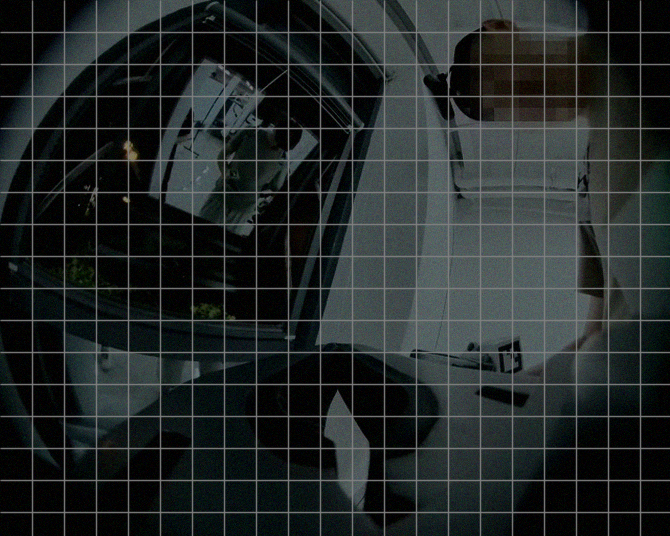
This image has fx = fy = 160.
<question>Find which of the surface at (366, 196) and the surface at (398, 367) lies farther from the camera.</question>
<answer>The surface at (366, 196) is the farther one.</answer>
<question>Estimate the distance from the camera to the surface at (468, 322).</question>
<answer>Maybe 49 inches.</answer>
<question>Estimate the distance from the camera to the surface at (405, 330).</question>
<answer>Its depth is about 11 inches.</answer>
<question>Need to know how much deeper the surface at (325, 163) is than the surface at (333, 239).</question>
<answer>About 4 inches.</answer>
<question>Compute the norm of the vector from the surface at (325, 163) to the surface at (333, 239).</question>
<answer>About 14 inches.</answer>
